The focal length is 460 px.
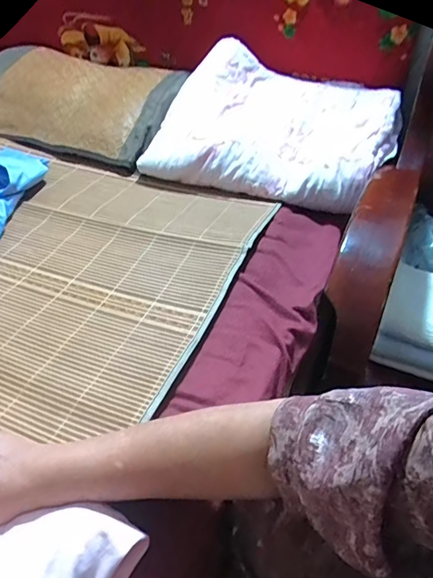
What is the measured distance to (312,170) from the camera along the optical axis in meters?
0.80

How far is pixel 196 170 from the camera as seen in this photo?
85.6 cm

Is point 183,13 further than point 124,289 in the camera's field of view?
Yes

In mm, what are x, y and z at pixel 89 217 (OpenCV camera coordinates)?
(-220, -125, 800)

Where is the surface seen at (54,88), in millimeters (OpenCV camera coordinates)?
(-376, -465, 1071)

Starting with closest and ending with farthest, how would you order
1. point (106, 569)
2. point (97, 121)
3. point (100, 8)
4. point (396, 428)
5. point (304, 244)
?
point (396, 428) → point (106, 569) → point (304, 244) → point (97, 121) → point (100, 8)

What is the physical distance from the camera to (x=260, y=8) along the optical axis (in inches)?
49.08

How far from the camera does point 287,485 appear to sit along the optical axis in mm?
343

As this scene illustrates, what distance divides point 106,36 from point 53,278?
0.80m

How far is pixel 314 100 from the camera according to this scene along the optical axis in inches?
37.29

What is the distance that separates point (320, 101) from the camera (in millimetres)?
949

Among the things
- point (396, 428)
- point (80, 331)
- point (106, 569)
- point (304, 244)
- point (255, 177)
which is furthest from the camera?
point (255, 177)

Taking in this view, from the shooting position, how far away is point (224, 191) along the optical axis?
0.85 m

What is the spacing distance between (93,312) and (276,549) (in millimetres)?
371

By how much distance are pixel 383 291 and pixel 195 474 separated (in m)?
0.31

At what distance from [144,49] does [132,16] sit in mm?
81

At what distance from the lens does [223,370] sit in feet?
1.83

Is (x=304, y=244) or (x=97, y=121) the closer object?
(x=304, y=244)

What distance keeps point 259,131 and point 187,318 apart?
437 mm

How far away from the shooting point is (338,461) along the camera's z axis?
0.30 meters

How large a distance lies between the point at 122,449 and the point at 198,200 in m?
0.54

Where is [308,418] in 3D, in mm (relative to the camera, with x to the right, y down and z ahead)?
(66, 93, 330)

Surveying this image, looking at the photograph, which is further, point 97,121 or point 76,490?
point 97,121
